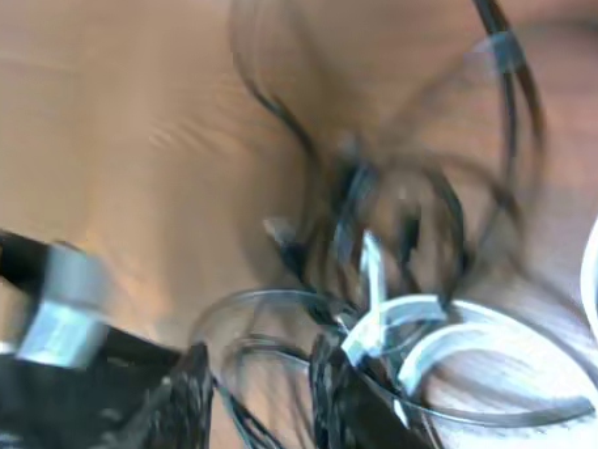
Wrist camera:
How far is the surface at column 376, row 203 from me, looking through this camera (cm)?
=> Approximately 22.4 cm.
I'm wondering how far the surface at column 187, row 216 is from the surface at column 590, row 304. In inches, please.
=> Approximately 13.2 in.
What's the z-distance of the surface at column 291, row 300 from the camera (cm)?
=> Approximately 28.1 cm.
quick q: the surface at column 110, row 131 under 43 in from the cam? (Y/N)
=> Y.
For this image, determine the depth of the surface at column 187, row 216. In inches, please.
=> Approximately 16.2 in.
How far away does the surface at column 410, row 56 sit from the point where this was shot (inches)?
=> Approximately 8.1 in.
